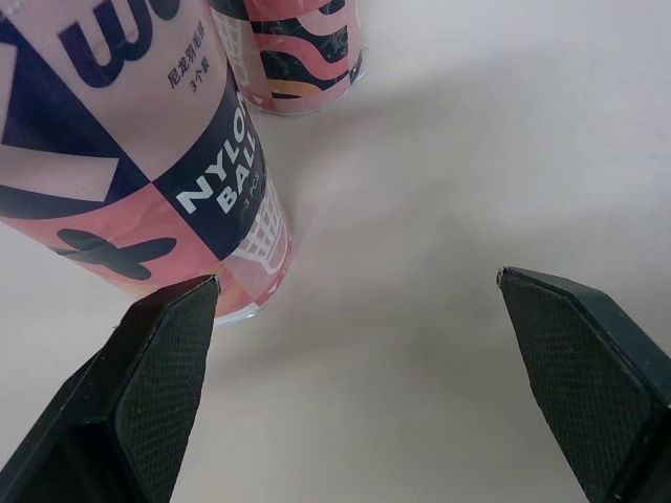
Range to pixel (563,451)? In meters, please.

I'd estimate 0.076 meters.

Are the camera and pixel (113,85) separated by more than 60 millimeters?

Yes.

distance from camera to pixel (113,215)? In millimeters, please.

Looks like 88 millimeters.

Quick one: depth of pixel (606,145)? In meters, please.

About 0.183 meters.

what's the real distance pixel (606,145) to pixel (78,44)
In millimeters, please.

roughly 202 millimeters

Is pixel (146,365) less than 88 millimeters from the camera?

Yes.

